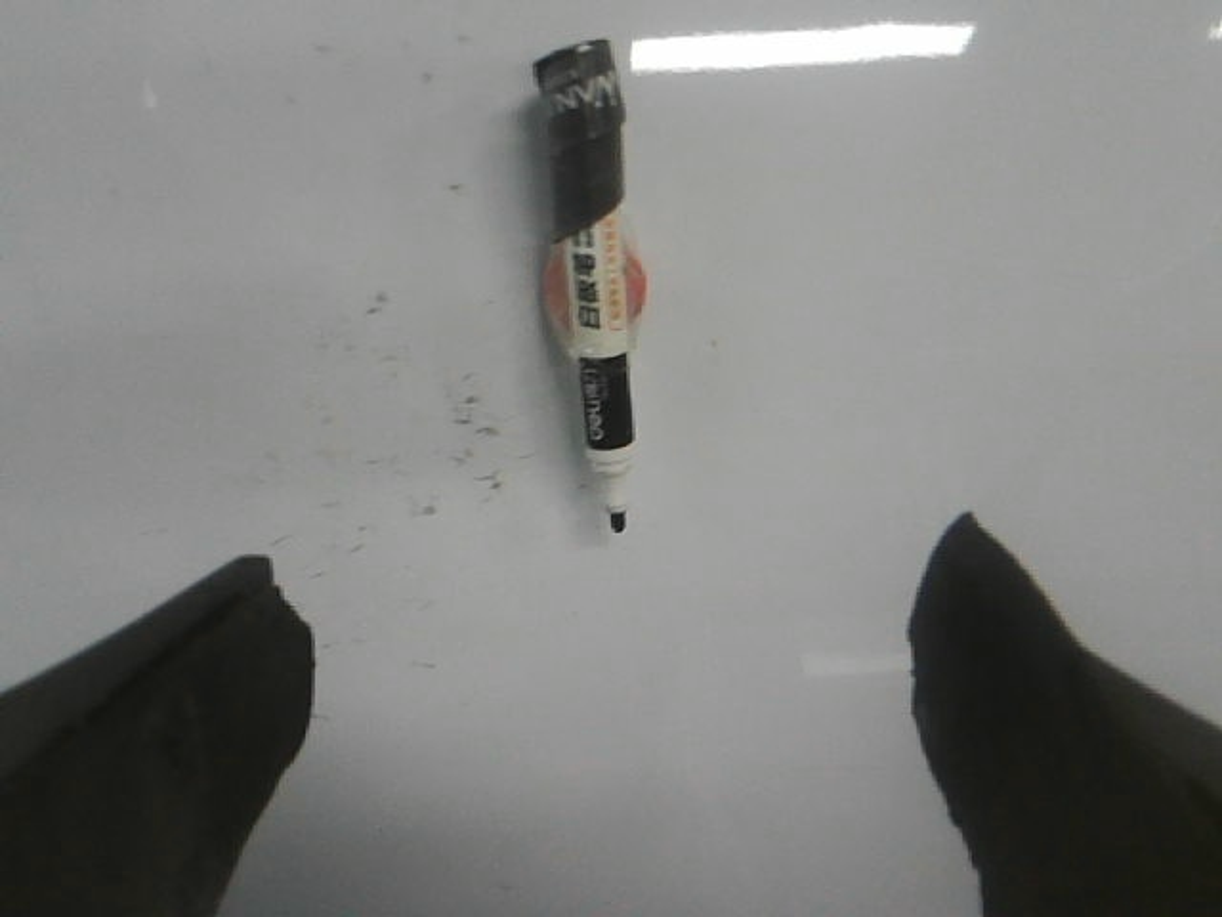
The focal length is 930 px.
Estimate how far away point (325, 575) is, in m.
0.30
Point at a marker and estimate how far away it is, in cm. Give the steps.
Position in the image: (596, 276)
Edge pixels: (585, 43), (601, 478)
Span in pixels = sqrt((601 - 585)**2 + (478 - 43)**2) = 435 px
Actual span ~ 11.8 cm
Distance from the camera = focal length * actual span / span in pixels = 930 * 11.8 / 435 = 25.2 cm
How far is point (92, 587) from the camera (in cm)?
30.2
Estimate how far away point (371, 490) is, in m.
0.30
